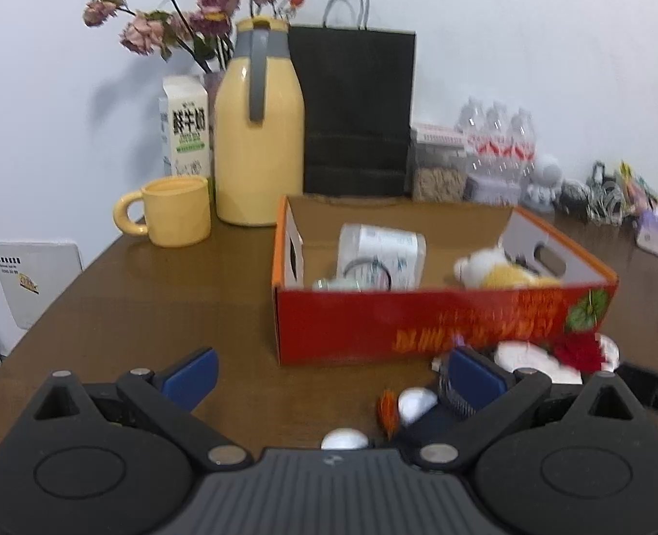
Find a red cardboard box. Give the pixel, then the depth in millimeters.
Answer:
(438, 319), 261 millimeters

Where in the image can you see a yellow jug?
(259, 140)

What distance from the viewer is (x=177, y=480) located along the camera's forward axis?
0.050 meters

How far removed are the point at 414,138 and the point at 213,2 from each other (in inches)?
15.88

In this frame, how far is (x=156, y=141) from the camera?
70.6cm

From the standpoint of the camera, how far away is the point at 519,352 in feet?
0.799

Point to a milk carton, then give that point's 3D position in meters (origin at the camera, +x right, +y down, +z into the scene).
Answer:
[186,125], at (-0.238, -0.234, 0.538)

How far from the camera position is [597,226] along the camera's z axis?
2.161 ft

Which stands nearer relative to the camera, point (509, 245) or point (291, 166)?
point (509, 245)

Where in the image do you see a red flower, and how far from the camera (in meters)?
(576, 353), 0.249 meters

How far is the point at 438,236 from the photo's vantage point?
18.88 inches

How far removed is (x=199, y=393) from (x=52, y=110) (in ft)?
3.064

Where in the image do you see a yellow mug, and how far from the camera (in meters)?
[177,210], 0.439 meters

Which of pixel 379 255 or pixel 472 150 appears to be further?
pixel 472 150

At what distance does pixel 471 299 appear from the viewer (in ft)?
0.833

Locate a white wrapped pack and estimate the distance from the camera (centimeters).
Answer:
[383,254], 33.8 centimeters

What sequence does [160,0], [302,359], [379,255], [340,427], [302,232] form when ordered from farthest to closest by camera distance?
1. [160,0]
2. [302,232]
3. [379,255]
4. [302,359]
5. [340,427]

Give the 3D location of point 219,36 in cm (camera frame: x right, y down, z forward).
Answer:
(-18.6, -38.6, 49.9)

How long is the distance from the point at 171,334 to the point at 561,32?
973 millimetres

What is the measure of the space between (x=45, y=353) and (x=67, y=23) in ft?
2.669

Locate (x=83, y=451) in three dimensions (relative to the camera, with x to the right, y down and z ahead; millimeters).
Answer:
(-47, 36, 51)

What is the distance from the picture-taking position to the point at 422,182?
2.101ft

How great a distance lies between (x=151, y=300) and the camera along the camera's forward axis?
34.4cm
